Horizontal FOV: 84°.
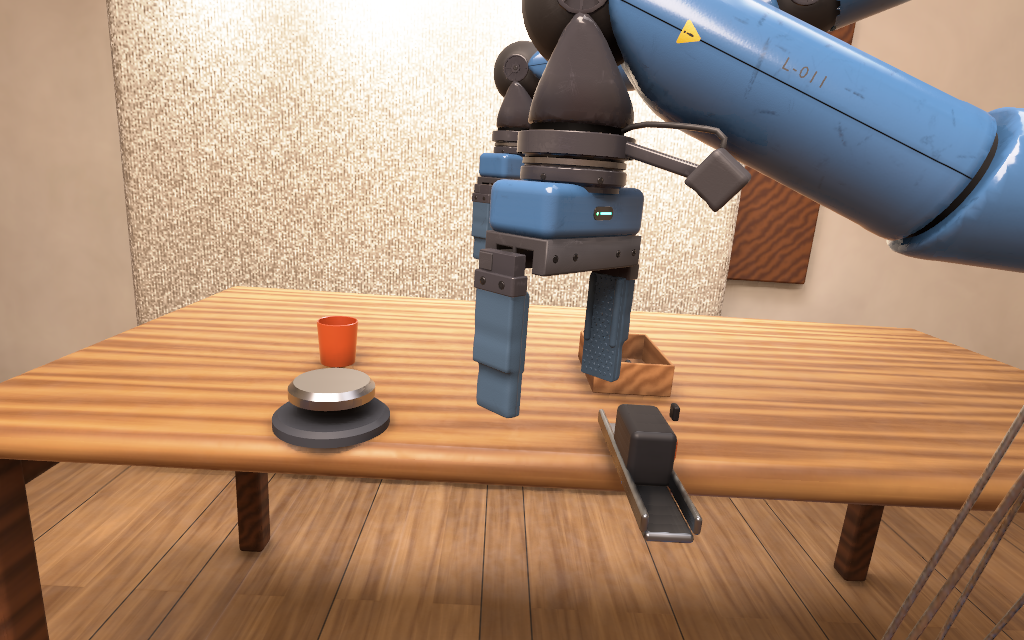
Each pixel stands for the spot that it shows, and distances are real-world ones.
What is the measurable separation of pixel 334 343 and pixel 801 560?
164.8 cm

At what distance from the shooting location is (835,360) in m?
1.22

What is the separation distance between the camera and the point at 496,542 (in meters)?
1.79

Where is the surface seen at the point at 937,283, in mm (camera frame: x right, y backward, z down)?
(1599, -2146, -137)

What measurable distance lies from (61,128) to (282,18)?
943 millimetres

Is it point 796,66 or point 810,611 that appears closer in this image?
point 796,66

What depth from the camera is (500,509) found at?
1.97 metres

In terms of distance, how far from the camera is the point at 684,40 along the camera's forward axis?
0.28 metres

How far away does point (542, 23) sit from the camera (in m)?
0.31

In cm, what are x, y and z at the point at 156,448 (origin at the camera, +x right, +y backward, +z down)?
(-43.4, -69.7, 15.7)

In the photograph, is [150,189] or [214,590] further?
[150,189]

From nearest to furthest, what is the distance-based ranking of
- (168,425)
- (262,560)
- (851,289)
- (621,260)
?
(621,260), (168,425), (262,560), (851,289)

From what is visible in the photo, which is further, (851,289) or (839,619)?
(851,289)

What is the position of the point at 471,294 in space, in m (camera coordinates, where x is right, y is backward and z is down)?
(-0.135, -1.907, -0.085)

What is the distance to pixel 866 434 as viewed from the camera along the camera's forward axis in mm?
846

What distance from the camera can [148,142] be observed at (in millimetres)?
1774

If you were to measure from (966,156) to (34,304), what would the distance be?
106.72 inches

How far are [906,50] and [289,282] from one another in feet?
7.30

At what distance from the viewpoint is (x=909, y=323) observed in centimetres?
218.3

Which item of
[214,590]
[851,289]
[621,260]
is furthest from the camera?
[851,289]

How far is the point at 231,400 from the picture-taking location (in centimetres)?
81.1

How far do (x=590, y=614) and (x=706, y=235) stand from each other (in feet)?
3.92

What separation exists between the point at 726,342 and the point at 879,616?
979 mm
